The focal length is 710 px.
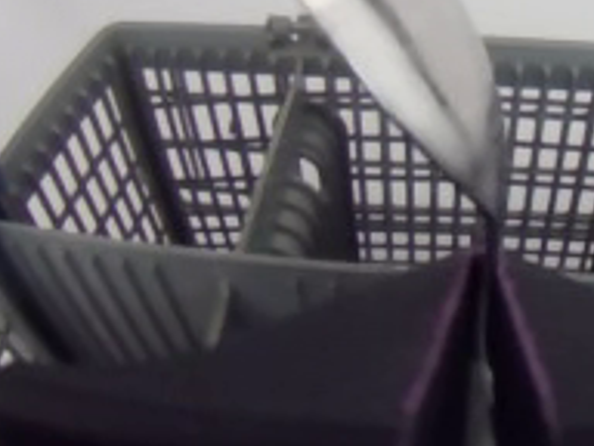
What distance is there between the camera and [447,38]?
9.8 cm

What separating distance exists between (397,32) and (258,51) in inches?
3.96

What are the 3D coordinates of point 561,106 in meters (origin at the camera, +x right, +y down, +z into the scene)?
(0.067, -0.029, 0.168)

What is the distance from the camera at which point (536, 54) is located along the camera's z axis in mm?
157

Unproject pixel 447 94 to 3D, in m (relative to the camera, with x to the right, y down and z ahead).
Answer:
(0.021, -0.018, 0.095)

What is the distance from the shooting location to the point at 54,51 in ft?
1.322

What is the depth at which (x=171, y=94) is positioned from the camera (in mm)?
204

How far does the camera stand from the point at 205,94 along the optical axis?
7.93 inches

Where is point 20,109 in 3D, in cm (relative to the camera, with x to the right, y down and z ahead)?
(-15.6, -5.4, 36.8)

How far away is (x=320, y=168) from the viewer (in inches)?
6.81

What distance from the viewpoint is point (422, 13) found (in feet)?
0.313

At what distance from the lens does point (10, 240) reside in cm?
13.4

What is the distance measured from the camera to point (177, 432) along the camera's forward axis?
0.153 ft

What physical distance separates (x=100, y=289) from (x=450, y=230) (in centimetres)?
11.8
